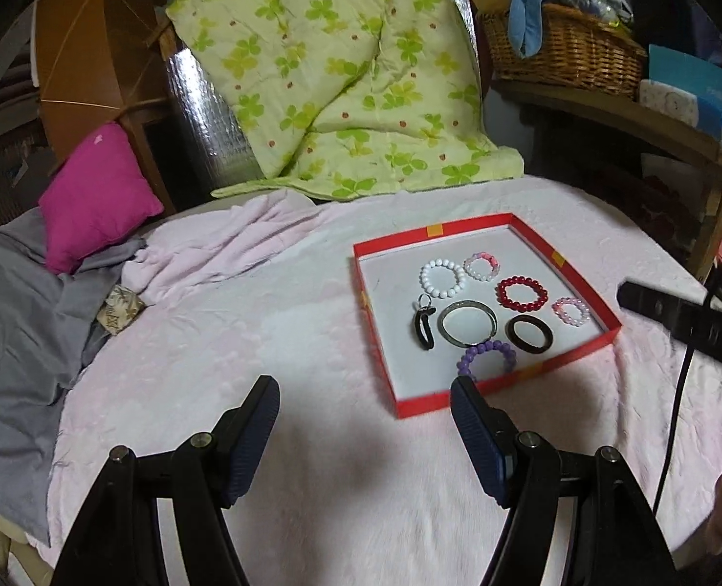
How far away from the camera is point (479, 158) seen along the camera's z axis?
0.660 m

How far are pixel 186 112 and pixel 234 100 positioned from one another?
205 mm

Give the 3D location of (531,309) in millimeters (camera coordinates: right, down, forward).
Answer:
(195, 18, 303)

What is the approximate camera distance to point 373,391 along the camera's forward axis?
28.1 cm

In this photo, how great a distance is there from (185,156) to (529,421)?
1148 mm

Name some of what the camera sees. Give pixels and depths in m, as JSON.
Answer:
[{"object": "soft pink blanket", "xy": [275, 339], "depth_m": 0.359}, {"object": "purple beads", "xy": [488, 358], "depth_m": 0.272}, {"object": "tray", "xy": [589, 346], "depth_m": 0.233}]

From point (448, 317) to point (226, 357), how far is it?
275mm

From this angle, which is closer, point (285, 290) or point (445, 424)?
point (445, 424)

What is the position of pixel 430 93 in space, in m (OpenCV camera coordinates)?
(0.204, -0.595, 0.728)

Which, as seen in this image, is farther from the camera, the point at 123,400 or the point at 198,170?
the point at 198,170

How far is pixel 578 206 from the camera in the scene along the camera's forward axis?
0.486 meters

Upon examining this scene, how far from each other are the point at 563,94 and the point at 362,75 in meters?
0.565

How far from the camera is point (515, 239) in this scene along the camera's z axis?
415 mm

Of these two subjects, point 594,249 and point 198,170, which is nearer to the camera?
point 594,249

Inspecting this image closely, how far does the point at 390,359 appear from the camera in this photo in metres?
0.298

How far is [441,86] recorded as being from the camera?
723 mm

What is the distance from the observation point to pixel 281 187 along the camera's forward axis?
0.668 metres

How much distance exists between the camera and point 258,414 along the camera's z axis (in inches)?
3.65
